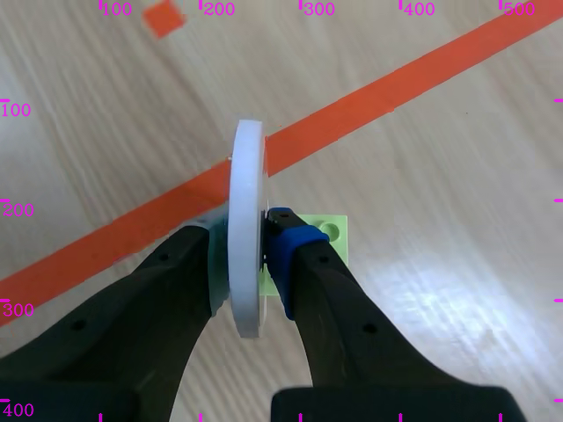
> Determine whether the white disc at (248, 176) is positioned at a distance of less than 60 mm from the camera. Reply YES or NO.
NO
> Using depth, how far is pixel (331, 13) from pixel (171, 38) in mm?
roughly 95 mm
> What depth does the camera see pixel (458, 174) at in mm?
roughly 194 mm
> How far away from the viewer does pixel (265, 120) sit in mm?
roughly 191 mm
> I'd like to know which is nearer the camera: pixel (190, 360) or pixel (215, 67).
pixel (190, 360)
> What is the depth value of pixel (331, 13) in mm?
roughly 205 mm
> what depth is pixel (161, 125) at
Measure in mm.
roughly 186 mm
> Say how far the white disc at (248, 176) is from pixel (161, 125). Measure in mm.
roughly 121 mm
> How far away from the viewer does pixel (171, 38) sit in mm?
roughly 195 mm
